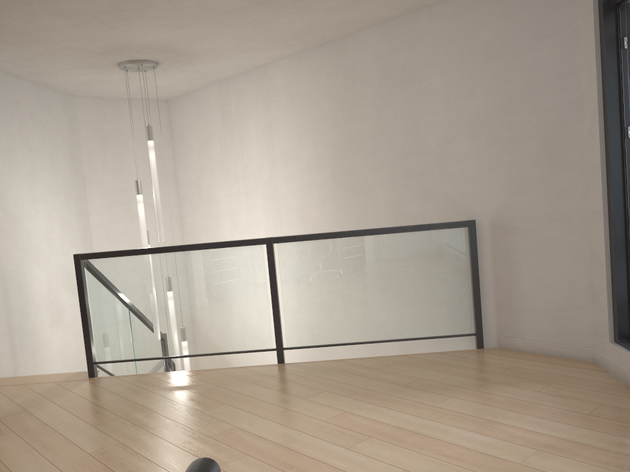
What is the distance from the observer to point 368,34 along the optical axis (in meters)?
5.18

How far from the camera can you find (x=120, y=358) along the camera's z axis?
15.6 feet

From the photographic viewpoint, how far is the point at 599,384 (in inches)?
141

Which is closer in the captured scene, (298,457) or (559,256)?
(298,457)

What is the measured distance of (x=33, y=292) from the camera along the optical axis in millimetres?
5766

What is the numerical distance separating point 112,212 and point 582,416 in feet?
19.3

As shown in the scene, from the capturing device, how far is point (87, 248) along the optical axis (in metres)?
7.06

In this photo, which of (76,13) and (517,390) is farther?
(76,13)

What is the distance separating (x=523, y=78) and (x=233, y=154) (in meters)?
3.65

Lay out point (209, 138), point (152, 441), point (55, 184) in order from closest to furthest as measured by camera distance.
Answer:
1. point (152, 441)
2. point (55, 184)
3. point (209, 138)

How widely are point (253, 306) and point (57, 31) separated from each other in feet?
8.41

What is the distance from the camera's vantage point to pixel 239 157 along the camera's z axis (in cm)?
682

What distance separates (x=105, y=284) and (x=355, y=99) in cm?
269

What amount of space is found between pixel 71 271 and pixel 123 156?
1.66 m

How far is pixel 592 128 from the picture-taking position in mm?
3771

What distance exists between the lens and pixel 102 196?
728cm

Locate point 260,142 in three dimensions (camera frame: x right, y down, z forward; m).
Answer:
(-0.60, -1.02, 6.50)

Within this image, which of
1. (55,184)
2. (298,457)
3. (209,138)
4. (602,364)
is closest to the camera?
(298,457)

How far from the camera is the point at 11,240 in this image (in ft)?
18.0

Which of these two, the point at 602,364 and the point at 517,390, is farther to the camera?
the point at 602,364

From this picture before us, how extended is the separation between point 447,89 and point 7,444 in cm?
390

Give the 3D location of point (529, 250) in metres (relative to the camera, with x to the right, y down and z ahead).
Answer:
(1.55, 0.10, 4.29)

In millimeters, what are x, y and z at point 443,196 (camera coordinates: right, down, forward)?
(1037, -316, 4801)
